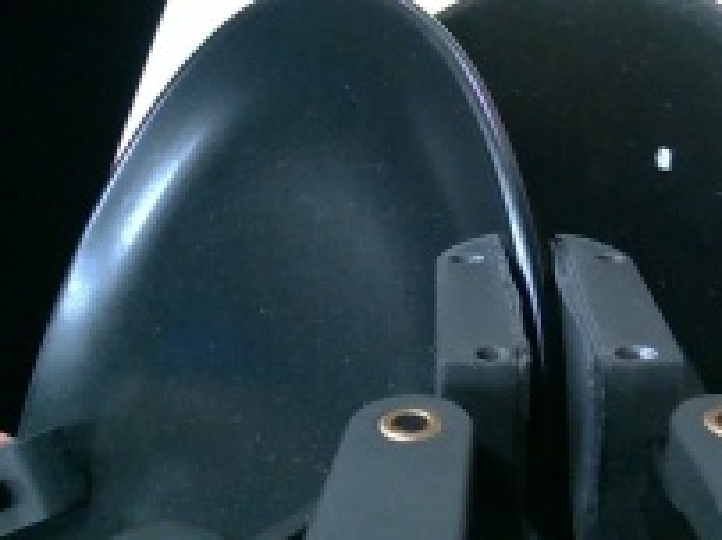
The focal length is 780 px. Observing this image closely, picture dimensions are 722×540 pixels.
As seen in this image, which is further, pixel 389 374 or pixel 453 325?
pixel 389 374

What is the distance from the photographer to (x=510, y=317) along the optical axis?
83mm

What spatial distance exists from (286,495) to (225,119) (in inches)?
4.21

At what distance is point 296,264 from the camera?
0.652 ft

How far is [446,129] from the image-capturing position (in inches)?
5.81

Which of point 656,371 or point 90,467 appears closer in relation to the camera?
point 656,371

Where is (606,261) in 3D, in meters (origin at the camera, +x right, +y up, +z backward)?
(0.031, 0.001, -0.093)

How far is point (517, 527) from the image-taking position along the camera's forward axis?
0.266 feet

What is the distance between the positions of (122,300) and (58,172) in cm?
108.2

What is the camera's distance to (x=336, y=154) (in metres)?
0.19

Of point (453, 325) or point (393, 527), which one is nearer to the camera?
point (393, 527)

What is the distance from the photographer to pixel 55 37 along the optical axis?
120.5 cm

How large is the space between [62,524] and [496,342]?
0.686ft

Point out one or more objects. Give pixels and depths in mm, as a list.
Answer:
- top plate [286,296]: 201 mm

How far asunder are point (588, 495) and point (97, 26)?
50.70 inches

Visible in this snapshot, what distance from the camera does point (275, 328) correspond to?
20.2 centimetres

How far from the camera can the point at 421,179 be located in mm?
160

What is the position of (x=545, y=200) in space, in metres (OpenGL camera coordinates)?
(0.040, 0.015, -0.164)
